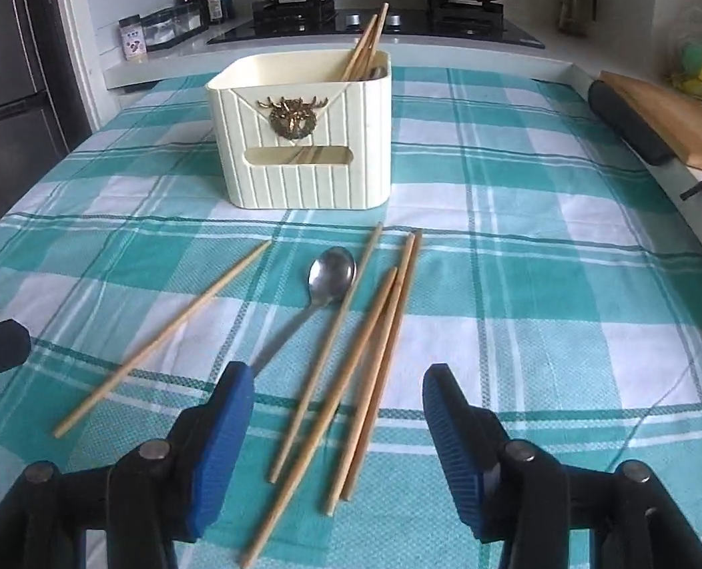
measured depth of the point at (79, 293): 309 mm
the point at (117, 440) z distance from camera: 216 mm
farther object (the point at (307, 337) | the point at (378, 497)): the point at (307, 337)
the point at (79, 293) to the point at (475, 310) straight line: 333 mm
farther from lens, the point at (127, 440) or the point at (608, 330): the point at (608, 330)
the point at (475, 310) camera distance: 289 mm
